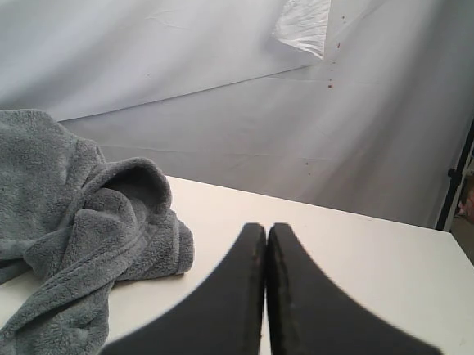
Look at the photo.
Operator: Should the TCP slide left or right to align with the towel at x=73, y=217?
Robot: left
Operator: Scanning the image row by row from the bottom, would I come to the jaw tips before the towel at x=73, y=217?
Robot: yes
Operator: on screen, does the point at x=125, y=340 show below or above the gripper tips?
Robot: below
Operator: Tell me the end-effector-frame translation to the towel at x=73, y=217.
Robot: 204 mm to the left, 140 mm down, 297 mm forward
